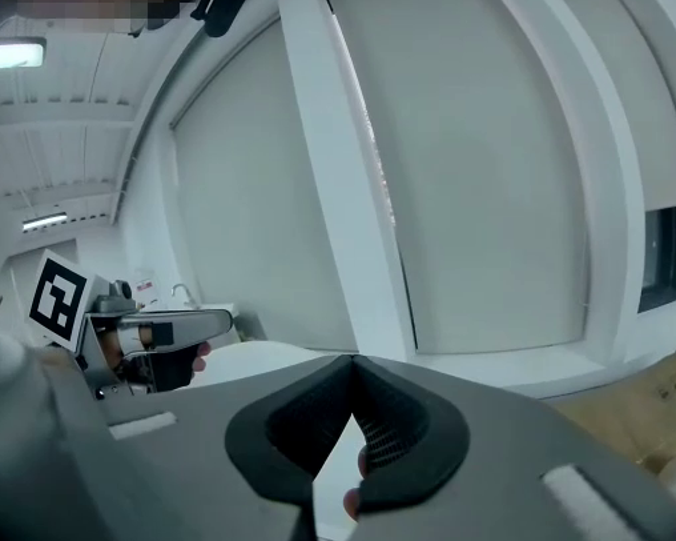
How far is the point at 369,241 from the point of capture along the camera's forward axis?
719 millimetres

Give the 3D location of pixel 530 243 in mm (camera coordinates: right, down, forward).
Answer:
(769, -96, 600)

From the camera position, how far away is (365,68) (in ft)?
2.132

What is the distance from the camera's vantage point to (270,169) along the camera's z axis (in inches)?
39.45

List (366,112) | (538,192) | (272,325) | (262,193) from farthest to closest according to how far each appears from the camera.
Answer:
(272,325) > (262,193) > (366,112) > (538,192)

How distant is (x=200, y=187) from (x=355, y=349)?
1600 mm

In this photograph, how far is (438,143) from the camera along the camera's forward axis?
2.119ft

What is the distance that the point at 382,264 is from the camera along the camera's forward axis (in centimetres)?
72.2

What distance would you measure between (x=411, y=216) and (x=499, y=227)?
364mm

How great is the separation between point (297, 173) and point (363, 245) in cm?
53.7

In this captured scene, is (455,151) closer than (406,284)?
Yes

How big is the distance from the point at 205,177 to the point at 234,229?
0.509m

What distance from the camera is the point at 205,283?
1615 mm

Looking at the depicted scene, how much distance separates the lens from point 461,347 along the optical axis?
33.32 inches

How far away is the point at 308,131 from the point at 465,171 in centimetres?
64.4

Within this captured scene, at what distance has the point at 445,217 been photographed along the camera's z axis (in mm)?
725

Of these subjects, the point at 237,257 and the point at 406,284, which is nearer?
the point at 406,284

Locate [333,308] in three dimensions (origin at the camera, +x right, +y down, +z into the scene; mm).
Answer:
(-26, 205, 1078)

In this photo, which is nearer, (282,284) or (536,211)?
(536,211)

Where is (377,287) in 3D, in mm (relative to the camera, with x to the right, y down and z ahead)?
(149, 65, 757)

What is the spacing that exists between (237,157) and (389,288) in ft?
3.860

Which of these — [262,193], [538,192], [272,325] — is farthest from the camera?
[272,325]

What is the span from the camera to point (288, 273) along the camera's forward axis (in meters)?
1.148
